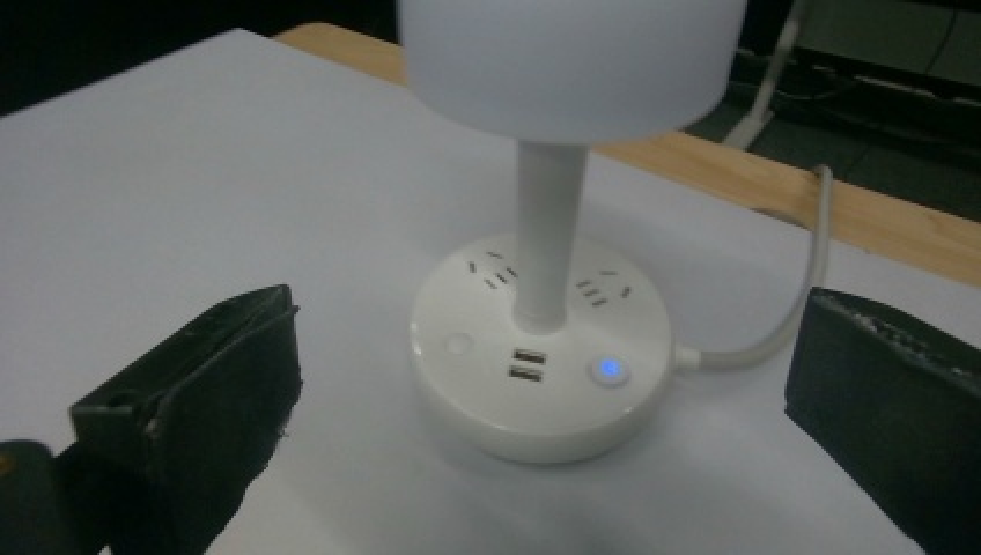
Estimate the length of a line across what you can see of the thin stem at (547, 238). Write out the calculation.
Actual span ≈ 2.0 cm
Edge pixels: (518, 236), (573, 241)
Span in pixels = √((573 − 518)² + (241 − 236)²) = 55 px
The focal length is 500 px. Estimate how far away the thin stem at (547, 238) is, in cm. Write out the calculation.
Depth = focal length × actual span ÷ span in pixels = 500 × 2.0 ÷ 55 = 18.2 cm
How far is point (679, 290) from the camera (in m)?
0.272
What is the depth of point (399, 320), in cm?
26.0
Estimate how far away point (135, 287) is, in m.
0.277
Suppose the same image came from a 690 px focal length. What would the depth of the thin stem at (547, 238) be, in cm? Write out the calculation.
Depth = focal length × actual span ÷ span in pixels = 690 × 2.0 ÷ 55 = 25.1 cm
